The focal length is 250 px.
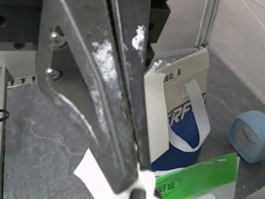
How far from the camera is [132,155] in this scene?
8.5 centimetres

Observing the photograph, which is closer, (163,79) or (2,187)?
(163,79)

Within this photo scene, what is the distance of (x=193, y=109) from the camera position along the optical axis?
1.542 ft

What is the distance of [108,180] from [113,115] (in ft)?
0.066

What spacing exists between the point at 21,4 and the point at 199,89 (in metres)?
0.388

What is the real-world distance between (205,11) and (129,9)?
2.974 feet

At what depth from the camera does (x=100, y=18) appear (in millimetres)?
93

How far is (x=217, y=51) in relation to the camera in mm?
944

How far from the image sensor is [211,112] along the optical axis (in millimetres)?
709

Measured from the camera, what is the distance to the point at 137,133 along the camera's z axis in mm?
89

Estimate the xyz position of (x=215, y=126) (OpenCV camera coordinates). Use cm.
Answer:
(22.4, 6.3, 67.7)

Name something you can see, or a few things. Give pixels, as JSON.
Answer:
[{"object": "receipt", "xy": [92, 171]}]

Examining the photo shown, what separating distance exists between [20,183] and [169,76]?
37.4cm

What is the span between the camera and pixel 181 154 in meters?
0.465

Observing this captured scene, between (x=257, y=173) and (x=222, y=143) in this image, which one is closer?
(x=257, y=173)

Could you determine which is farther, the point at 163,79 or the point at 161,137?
the point at 161,137

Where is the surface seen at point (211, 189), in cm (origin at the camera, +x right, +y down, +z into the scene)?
(9.0, 9.2, 29.5)

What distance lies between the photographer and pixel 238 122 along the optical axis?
0.593 meters
